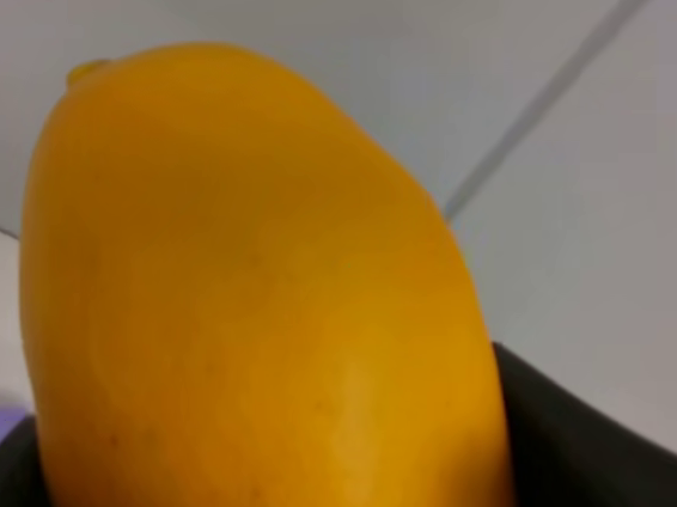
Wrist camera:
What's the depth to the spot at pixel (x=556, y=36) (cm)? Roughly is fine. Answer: Approx. 41cm.
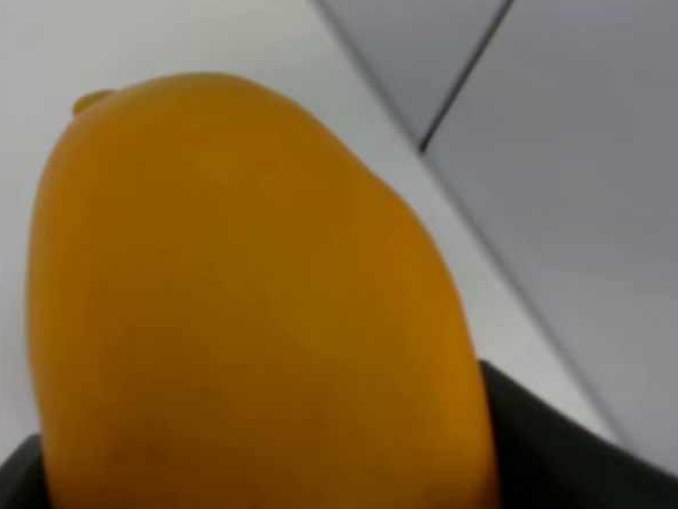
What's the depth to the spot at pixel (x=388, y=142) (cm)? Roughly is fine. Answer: Approx. 33cm.
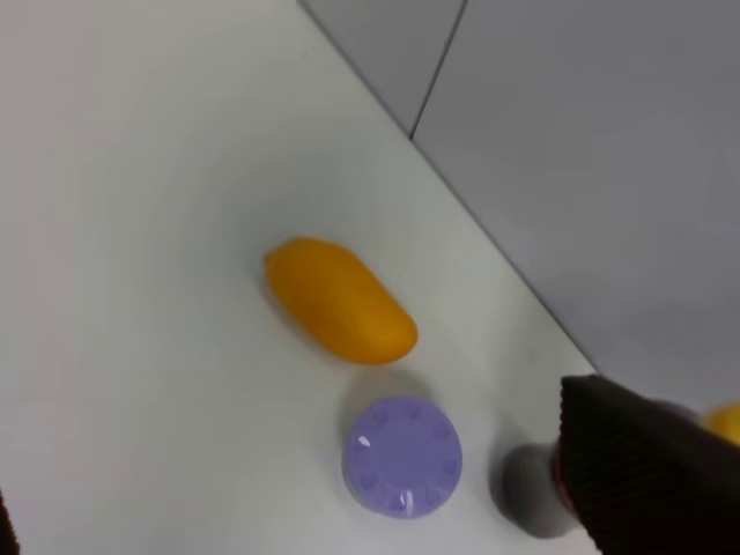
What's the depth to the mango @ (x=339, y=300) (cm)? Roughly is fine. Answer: Approx. 44cm.
